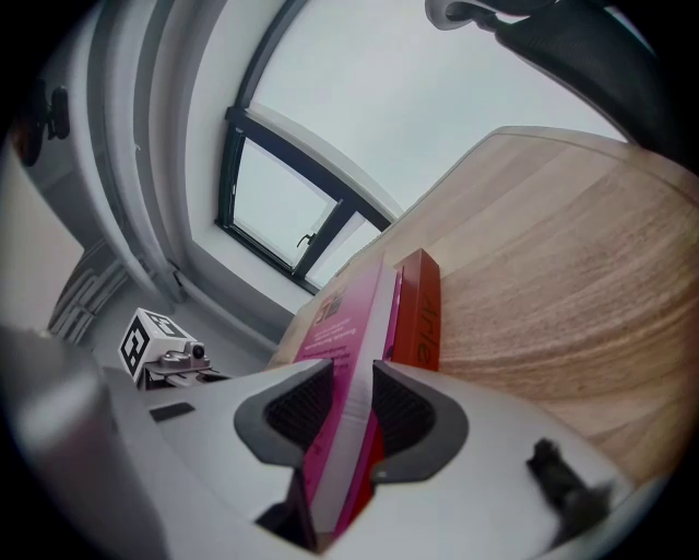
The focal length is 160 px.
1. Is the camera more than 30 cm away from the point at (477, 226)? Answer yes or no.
no
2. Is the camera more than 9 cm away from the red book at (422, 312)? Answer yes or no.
yes
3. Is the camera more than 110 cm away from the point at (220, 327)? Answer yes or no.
yes
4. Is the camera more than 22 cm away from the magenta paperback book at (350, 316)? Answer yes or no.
no
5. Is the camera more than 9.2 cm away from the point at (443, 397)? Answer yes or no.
no
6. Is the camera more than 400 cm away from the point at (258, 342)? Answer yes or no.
no
